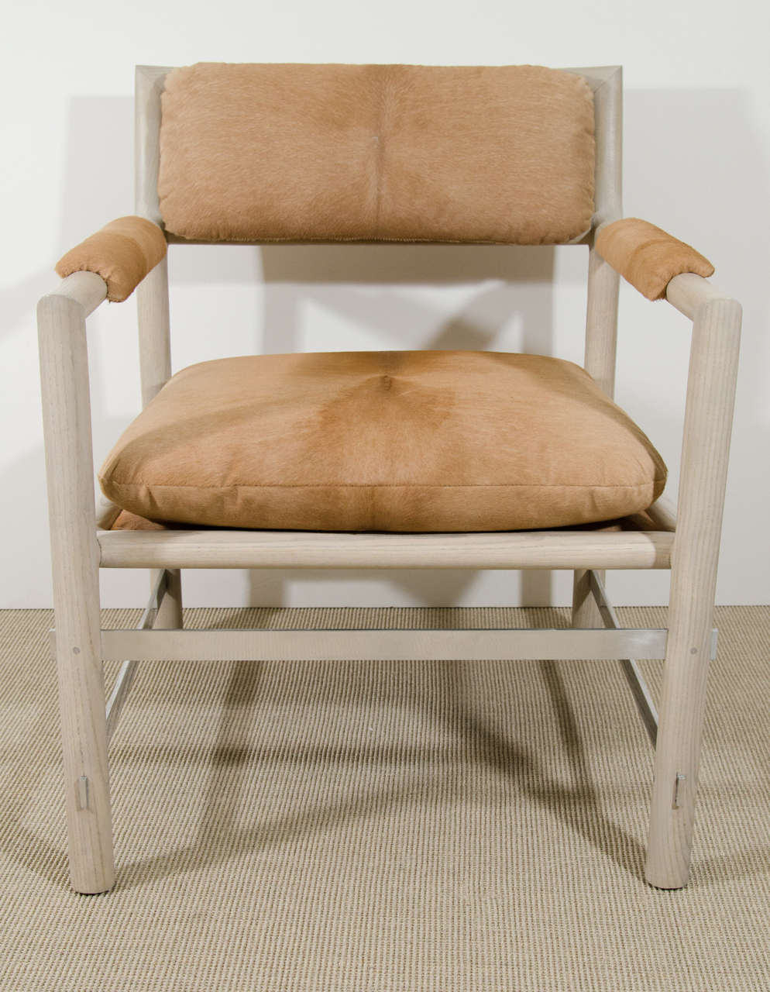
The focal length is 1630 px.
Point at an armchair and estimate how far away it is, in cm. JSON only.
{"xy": [347, 511], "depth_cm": 153.5}
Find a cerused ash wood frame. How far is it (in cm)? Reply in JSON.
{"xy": [306, 549], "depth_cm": 155.2}
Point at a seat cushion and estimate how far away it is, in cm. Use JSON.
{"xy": [384, 446], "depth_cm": 154.2}
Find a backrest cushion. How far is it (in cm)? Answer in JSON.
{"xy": [378, 152], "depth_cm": 183.4}
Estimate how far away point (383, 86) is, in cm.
183.8
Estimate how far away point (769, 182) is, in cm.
207.6
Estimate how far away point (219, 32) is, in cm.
201.2
